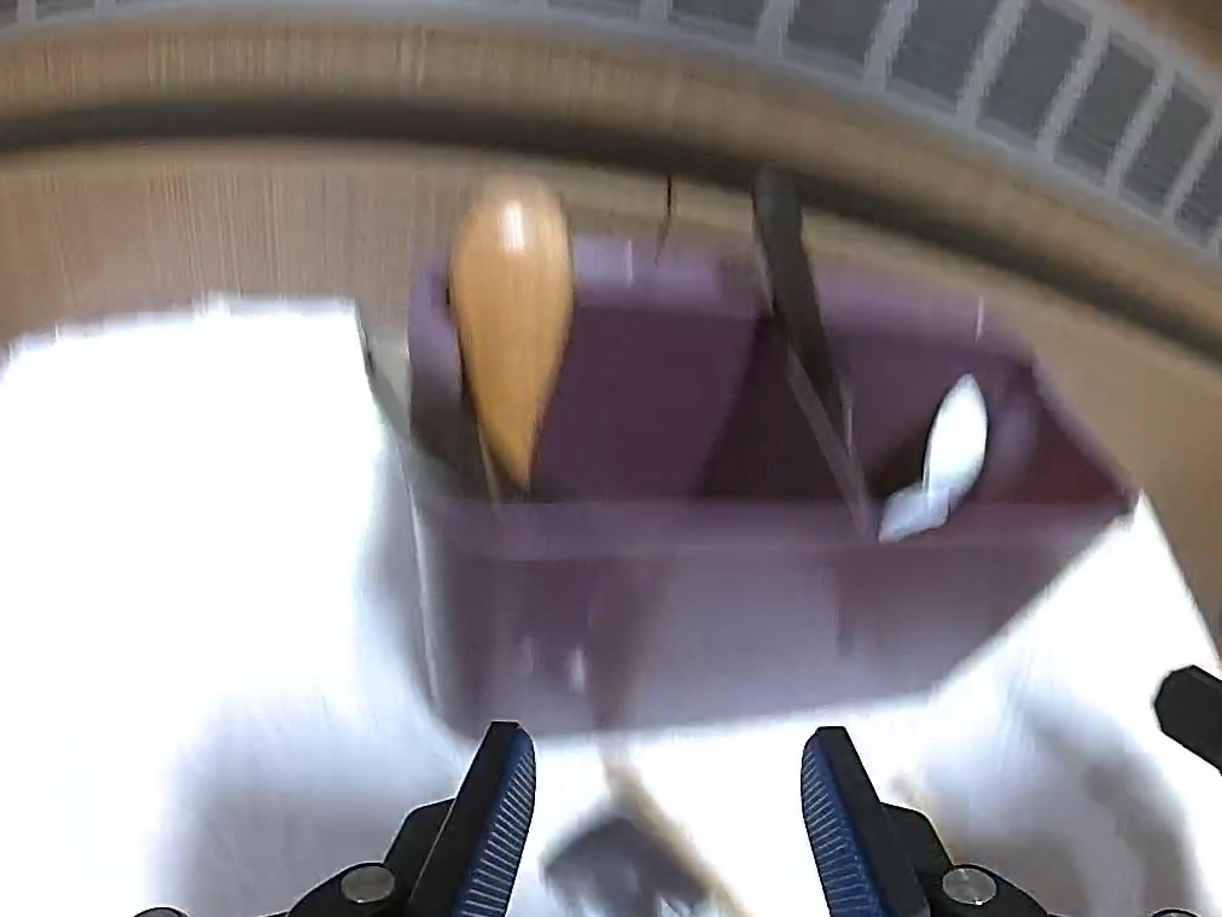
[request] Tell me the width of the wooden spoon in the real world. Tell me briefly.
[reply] The wooden spoon: about 0.023 m.
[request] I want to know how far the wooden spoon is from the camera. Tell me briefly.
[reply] Its depth is about 0.143 m.
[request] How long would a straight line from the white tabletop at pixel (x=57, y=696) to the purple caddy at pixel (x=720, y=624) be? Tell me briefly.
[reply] Looks like 0.199 m.
